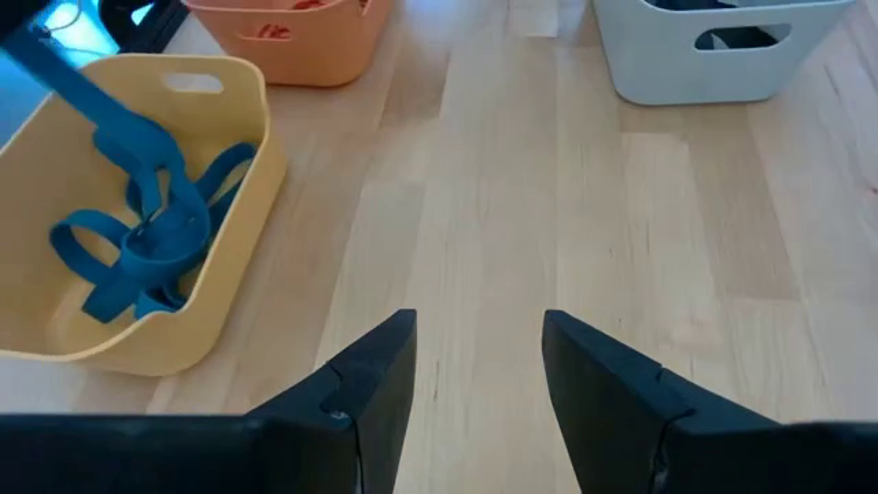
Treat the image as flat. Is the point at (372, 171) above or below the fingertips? Above
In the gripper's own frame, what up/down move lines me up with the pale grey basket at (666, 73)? 67 mm up
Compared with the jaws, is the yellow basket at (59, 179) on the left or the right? Left
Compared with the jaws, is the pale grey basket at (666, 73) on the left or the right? Right
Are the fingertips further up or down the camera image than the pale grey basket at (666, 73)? Down
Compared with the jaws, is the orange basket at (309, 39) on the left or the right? Left
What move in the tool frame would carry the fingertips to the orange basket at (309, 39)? 113 mm left / 92 mm up / 275 mm forward
